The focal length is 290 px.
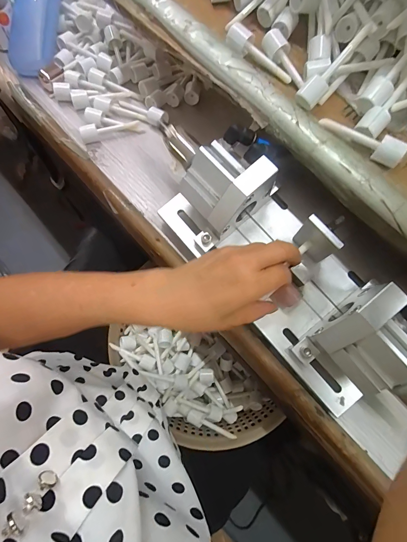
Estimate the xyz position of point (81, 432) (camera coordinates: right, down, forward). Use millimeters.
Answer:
(-82, 109, 197)

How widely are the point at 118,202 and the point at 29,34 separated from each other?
0.939ft

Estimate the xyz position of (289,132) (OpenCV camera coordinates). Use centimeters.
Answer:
(7.7, -12.4, 26.0)

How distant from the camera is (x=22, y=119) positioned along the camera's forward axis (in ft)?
1.398

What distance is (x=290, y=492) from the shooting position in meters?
0.825

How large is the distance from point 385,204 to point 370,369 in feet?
0.445

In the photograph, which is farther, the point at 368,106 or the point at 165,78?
the point at 165,78

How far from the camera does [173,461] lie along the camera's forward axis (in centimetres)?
26.7

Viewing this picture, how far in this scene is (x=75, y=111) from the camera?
39.5cm

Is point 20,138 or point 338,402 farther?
point 20,138

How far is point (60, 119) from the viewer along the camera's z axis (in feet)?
1.279

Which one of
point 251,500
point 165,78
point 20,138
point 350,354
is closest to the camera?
point 350,354

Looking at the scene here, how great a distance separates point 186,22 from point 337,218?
0.249 m

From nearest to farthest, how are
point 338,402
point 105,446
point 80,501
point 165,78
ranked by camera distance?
point 80,501, point 105,446, point 338,402, point 165,78

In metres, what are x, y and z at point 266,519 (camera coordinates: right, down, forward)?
(0.175, 0.686, 0.804)

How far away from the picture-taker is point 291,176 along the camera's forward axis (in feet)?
1.012

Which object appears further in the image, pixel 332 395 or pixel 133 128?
pixel 133 128

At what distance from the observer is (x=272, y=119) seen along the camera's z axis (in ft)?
0.860

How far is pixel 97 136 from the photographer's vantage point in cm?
37.7

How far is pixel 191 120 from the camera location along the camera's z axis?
414mm

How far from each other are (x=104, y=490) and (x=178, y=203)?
0.258 meters

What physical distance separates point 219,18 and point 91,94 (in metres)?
0.186

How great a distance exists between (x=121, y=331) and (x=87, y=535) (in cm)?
32.3
